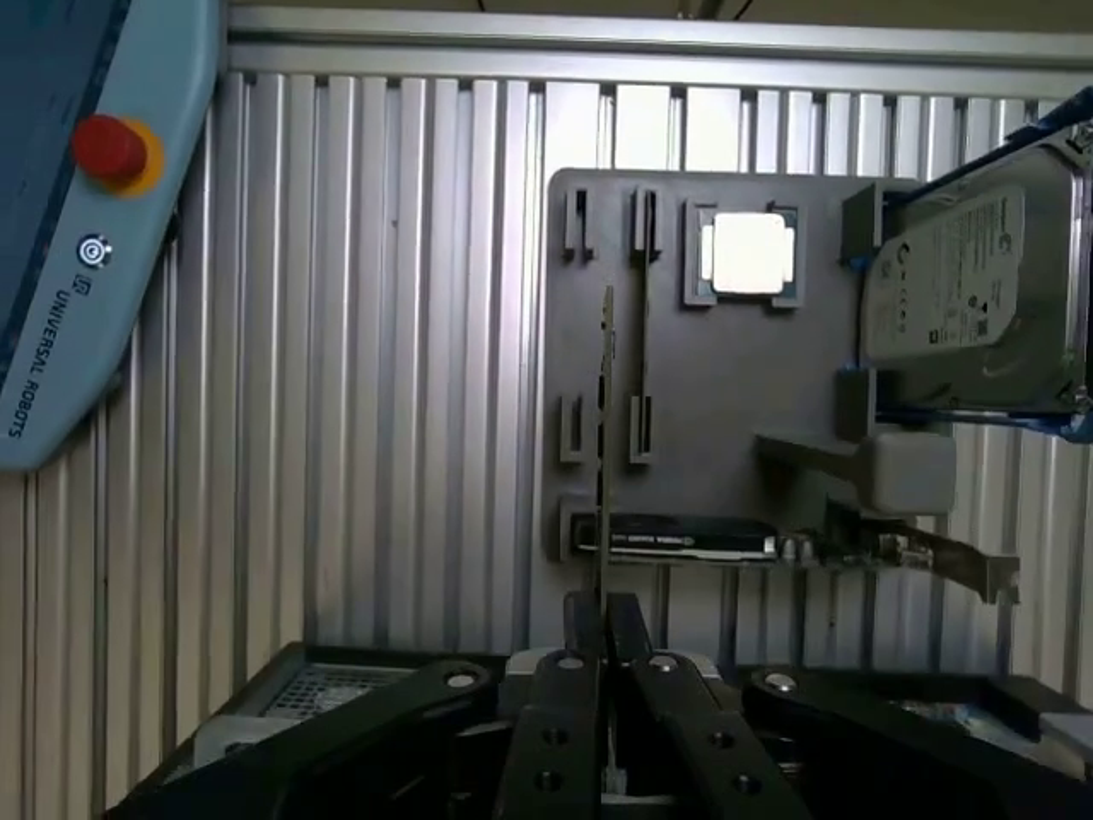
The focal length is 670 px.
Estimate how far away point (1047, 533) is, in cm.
38.3
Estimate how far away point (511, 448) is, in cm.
37.7
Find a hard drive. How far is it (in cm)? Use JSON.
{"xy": [977, 286], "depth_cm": 26.9}
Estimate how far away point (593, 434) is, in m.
0.366
